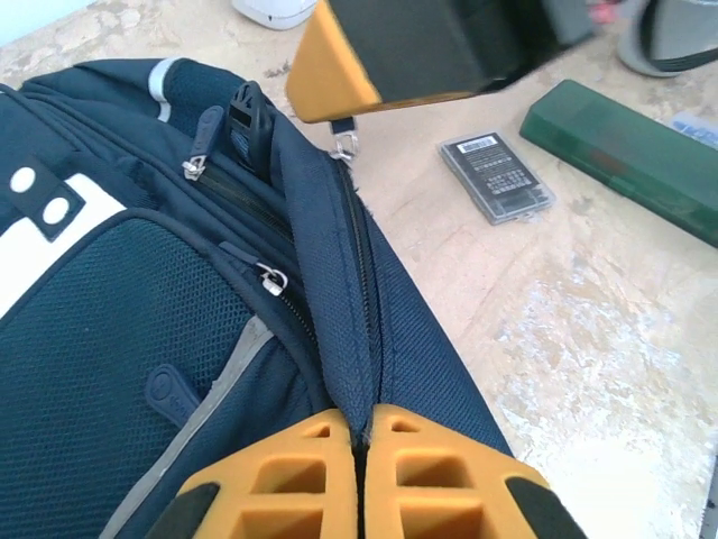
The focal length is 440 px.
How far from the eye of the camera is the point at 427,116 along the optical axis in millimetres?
408

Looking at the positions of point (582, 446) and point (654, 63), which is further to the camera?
point (654, 63)

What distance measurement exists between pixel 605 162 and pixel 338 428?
0.36 meters

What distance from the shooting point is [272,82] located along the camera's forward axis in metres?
0.43

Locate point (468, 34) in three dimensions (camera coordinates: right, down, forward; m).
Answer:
(0.029, -0.061, 0.114)

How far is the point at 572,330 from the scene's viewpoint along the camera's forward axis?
0.29 metres

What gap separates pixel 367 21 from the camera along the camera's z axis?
4.85 inches

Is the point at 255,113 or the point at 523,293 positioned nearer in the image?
the point at 255,113

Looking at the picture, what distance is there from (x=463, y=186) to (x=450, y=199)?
0.060 ft

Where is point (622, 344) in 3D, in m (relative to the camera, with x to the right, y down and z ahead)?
(0.173, 0.048, 0.283)

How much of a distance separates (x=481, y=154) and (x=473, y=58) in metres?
0.27

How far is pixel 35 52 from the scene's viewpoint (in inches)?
17.94

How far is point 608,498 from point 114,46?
580mm

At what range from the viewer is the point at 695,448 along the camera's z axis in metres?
0.25

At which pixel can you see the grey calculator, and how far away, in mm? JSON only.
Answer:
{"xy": [495, 177], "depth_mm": 356}

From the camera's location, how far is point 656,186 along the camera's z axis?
0.34 m

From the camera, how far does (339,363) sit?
0.300 ft

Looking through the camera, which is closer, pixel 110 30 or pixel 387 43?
pixel 387 43
